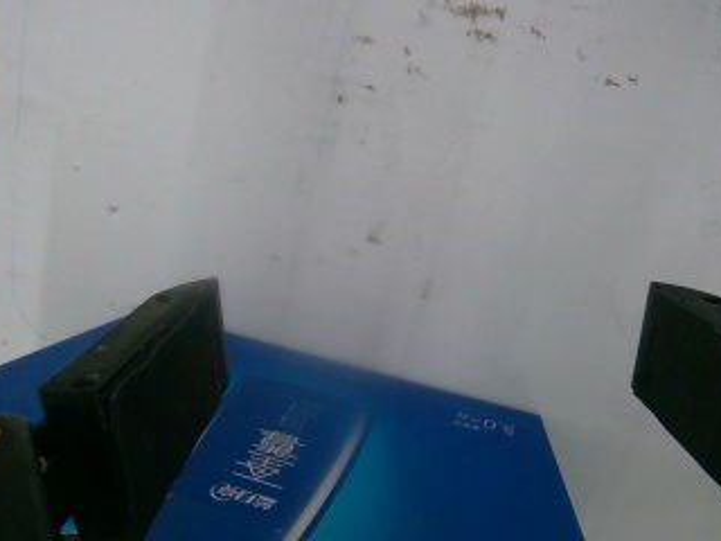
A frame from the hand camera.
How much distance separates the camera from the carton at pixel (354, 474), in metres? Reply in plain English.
The camera sees the carton at pixel (354, 474) at a depth of 0.190 m.
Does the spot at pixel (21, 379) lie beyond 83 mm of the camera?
yes
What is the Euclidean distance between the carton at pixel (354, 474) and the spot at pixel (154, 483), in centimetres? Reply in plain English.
The straight-line distance between the carton at pixel (354, 474) and the spot at pixel (154, 483) is 13.0 cm.
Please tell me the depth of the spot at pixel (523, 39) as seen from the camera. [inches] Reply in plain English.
Measured from the camera, the spot at pixel (523, 39) is 9.4 in away.
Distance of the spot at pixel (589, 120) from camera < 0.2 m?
no
